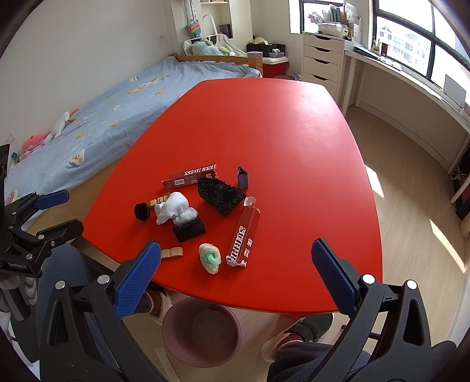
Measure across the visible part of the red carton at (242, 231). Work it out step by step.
True size ≈ 2.5 cm
Edges: (235, 229), (254, 235)
Size in the image = √((254 - 235)² + (235 - 229)²) = 20 px
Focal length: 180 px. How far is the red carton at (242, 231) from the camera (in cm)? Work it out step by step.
Depth = focal length × true size / size in the image = 180 × 2.5 / 20 = 22.5 cm
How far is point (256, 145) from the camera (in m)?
0.346
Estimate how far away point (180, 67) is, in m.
1.177
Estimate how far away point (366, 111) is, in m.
1.371
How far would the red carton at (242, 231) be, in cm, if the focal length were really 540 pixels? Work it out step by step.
Depth = focal length × true size / size in the image = 540 × 2.5 / 20 = 67.5 cm
